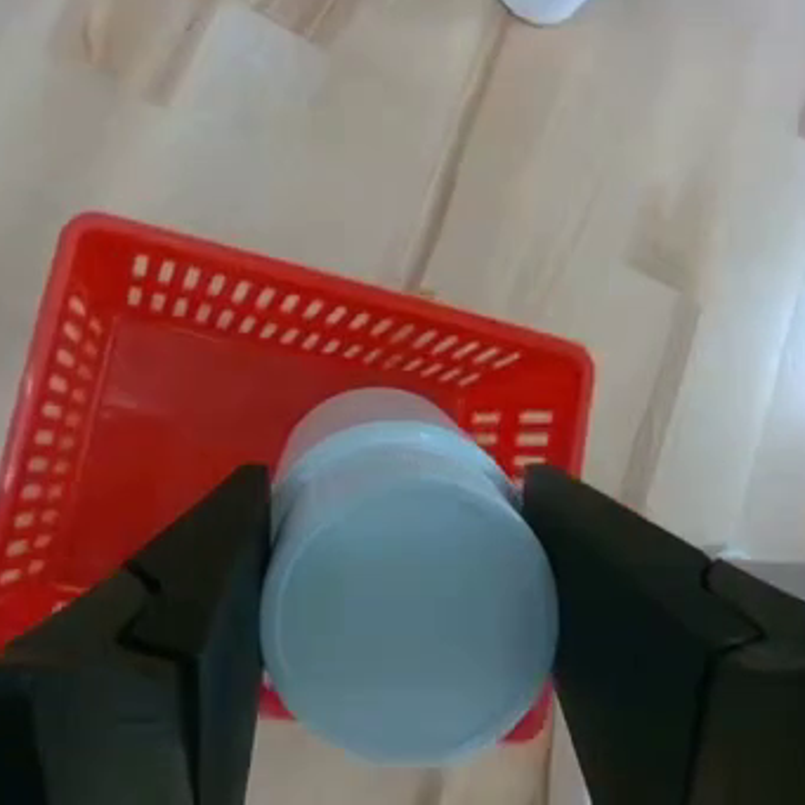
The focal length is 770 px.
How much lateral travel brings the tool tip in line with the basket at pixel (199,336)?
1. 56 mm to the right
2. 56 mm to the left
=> 2.
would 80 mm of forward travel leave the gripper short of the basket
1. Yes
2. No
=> 1.
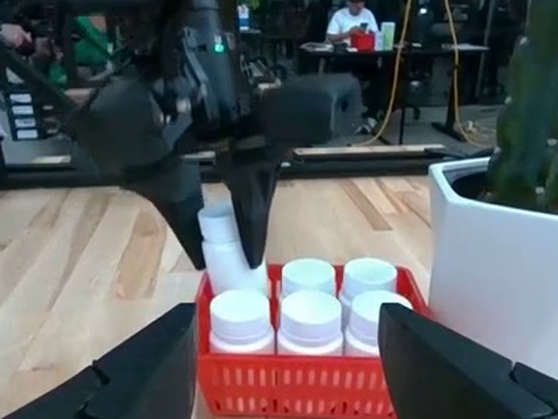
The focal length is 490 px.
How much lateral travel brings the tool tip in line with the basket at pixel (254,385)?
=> 12 mm to the left.
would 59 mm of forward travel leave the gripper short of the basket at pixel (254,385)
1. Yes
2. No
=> 1.
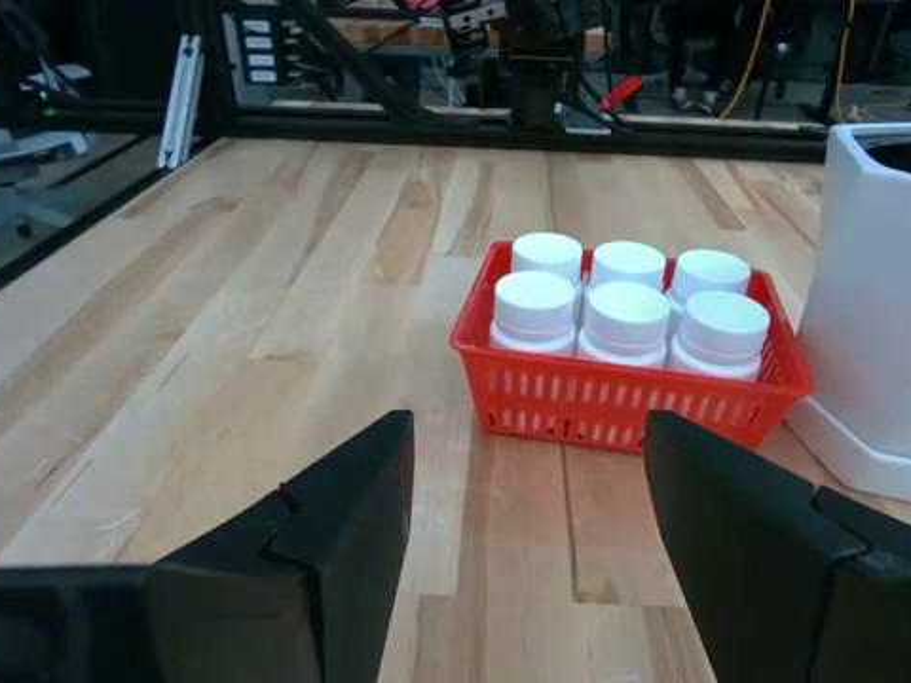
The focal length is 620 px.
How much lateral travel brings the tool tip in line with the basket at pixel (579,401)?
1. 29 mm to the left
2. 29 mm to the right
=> 2.
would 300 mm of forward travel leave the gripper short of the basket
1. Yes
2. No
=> 2.
